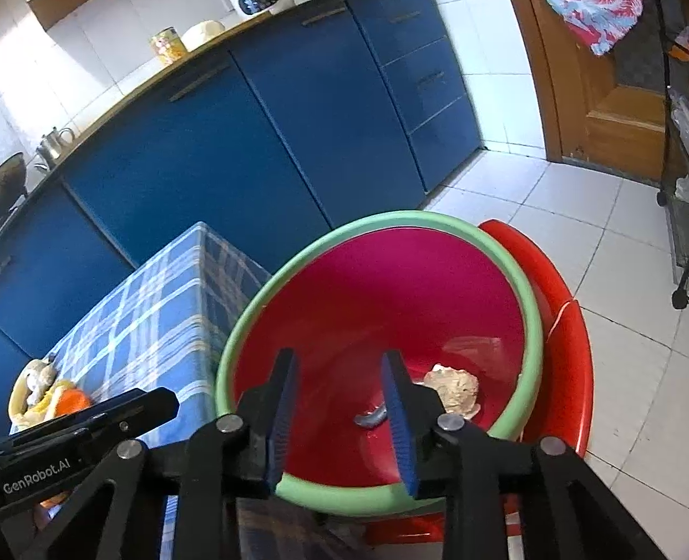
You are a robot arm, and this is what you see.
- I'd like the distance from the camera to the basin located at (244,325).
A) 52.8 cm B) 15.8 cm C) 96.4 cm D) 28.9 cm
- D)
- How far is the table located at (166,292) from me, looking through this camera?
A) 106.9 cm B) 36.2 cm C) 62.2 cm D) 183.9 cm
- B)
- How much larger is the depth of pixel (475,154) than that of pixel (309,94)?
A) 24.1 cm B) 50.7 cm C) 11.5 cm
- B)
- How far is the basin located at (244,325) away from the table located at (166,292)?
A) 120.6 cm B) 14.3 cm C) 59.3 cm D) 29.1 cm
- B)
